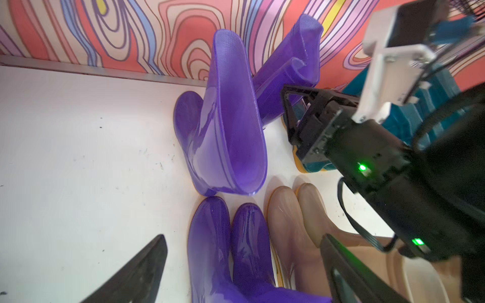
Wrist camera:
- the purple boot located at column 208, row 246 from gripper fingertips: 0.246 m
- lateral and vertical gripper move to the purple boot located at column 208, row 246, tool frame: left by 0.063 m, down by 0.196 m
